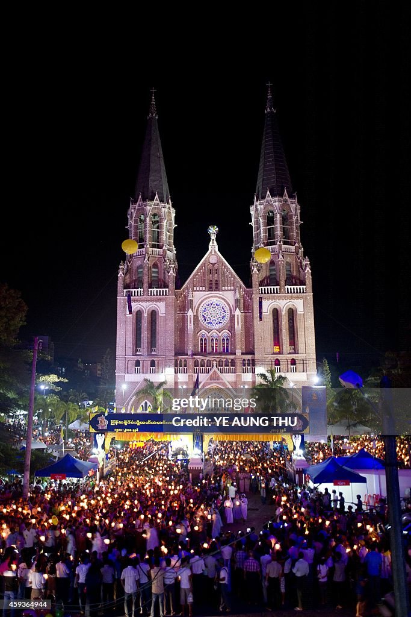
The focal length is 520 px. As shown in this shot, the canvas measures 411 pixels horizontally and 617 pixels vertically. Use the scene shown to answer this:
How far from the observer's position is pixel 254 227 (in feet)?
222

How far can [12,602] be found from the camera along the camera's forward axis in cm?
1100

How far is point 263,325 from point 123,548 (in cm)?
4739

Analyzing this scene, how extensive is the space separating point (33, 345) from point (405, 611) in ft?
64.9

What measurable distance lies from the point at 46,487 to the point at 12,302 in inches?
360

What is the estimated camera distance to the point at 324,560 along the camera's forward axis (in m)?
12.0

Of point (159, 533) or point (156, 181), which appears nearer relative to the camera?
point (159, 533)

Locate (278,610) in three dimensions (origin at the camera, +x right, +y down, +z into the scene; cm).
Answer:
(167, 684, 1188)

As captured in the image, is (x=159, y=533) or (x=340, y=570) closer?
(x=340, y=570)

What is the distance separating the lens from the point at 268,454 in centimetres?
4172

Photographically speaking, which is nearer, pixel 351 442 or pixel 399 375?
pixel 399 375

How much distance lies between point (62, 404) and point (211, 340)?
18.4 meters

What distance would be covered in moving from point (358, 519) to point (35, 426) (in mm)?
55619

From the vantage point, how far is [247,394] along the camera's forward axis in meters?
58.6

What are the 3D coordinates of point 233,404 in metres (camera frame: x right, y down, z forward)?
(2.08, 7.04, 38.41)

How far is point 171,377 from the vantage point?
59625 mm

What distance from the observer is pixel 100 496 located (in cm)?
2042

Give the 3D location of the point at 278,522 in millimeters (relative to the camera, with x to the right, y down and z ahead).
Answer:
(2262, 6591, 16125)

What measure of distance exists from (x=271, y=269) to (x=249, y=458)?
3202cm

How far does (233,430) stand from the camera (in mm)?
30750

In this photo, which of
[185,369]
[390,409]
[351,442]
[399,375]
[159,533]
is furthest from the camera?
[185,369]

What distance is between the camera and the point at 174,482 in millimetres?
23984

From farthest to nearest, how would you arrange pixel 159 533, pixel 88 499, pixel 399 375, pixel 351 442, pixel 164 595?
pixel 351 442
pixel 399 375
pixel 88 499
pixel 159 533
pixel 164 595
